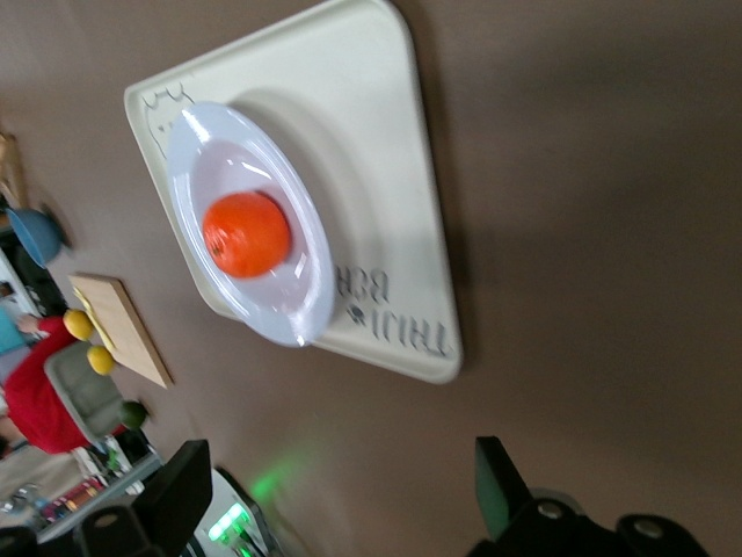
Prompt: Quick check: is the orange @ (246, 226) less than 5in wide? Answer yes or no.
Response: Yes

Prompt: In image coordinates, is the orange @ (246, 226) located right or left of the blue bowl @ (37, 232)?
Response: right

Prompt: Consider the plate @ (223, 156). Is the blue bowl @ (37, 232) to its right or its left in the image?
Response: left

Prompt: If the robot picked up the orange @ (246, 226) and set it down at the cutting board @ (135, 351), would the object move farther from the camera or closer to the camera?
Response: farther

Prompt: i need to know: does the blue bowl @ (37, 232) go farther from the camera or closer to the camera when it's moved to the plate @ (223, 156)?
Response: closer

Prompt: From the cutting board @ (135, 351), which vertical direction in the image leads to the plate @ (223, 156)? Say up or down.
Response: up

